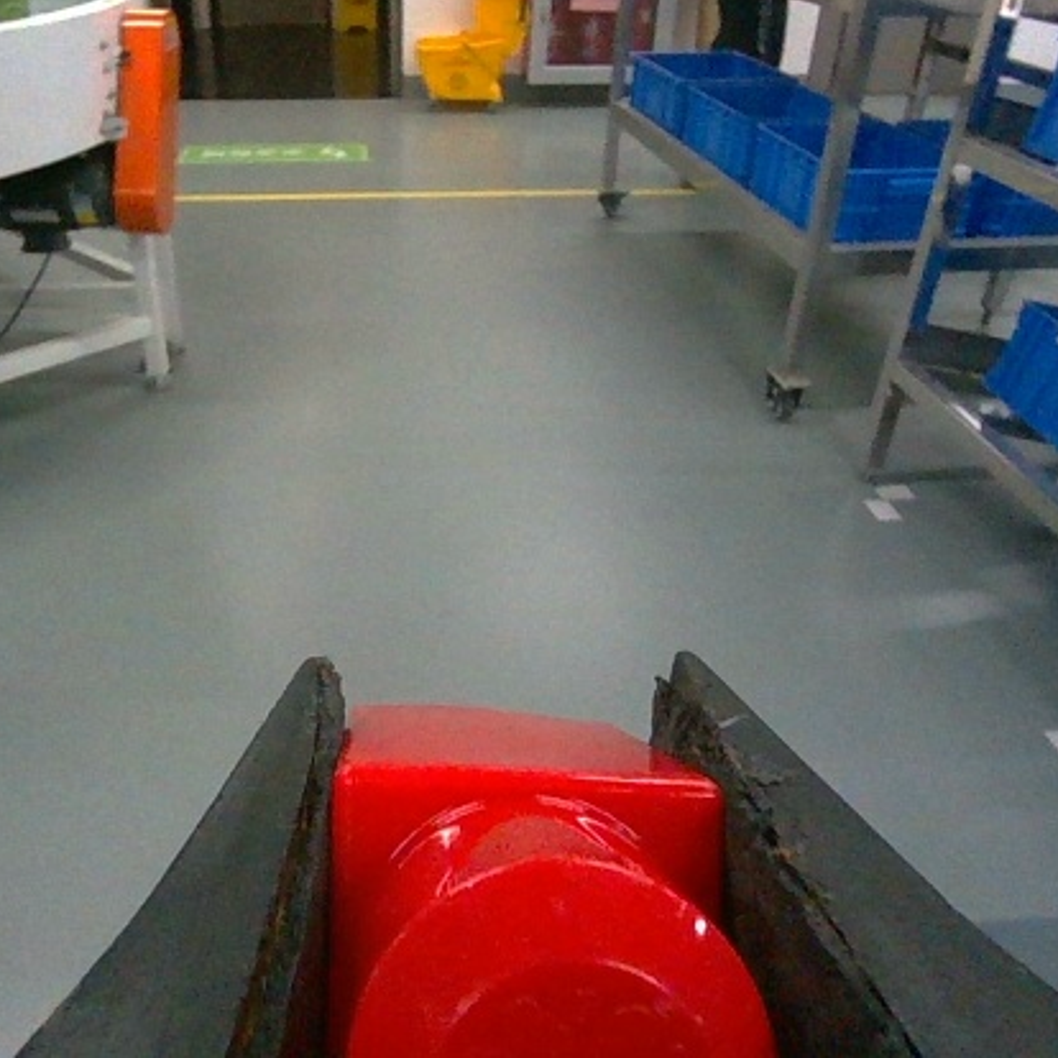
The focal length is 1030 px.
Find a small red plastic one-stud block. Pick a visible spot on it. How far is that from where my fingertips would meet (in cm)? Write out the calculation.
Where the fingertips would meet: pixel (493, 701), depth ≈ 10.1 cm
Small red plastic one-stud block: pixel (527, 865), depth ≈ 6.8 cm
Forward = object depth − fingertip depth = 6.8 − 10.1 = -3.3 cm
Right of the fingertips ≈ -0.1 cm
Down from the fingertips ≈ 0.4 cm
Distance = √(forward² + right² + down²) = √((-3.3)² + (-0.1)² + 0.4²) = 3.3 cm
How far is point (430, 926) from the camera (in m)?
0.07
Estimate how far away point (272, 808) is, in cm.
7.3
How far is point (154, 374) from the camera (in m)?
2.40
